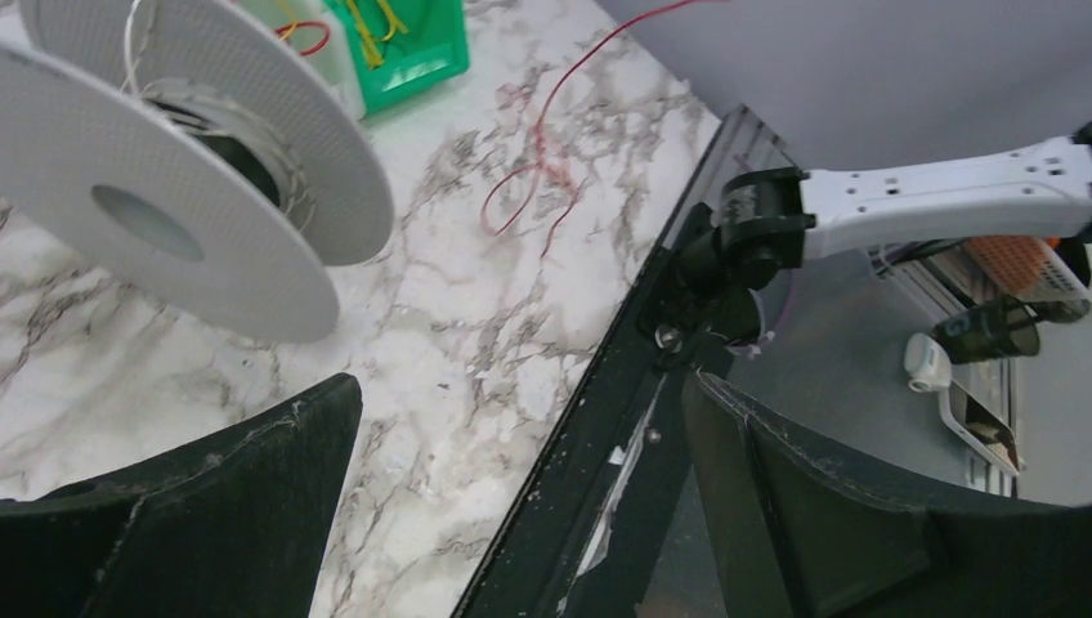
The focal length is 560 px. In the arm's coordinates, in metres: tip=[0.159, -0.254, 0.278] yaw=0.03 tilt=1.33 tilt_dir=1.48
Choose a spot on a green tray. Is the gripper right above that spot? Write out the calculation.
Green tray: at (426, 54)
Going straight down, the gripper lands at: (353, 497)
Offset right in the image: about 0.002 m
Offset up in the image: about 0.353 m
Image right, in the arm's axes = (cos(yaw), sin(yaw)) = (cos(0.03), sin(0.03)) = (1.000, 0.030)
Image up, in the arm's axes = (-sin(yaw), cos(yaw)) = (-0.030, 1.000)
Move = offset right * image right + offset up * image up = 0.002 * (1.000, 0.030) + 0.353 * (-0.030, 1.000) = (-0.009, 0.353) m
Goal = tip + move = (0.159, -0.254) + (-0.009, 0.353) = (0.150, 0.099) m
Length of the move = sqrt((-0.009)^2 + 0.353^2) = 0.353 m
Lined up (within 0.02 m)? 0.353 >= 0.02, so no
